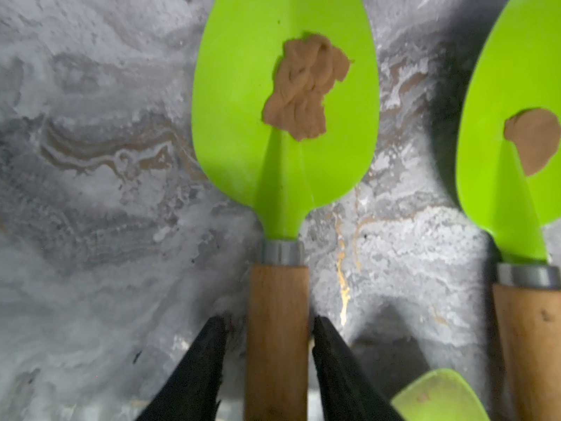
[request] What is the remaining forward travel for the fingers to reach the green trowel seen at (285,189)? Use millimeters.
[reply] 18
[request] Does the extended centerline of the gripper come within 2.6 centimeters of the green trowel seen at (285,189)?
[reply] No.
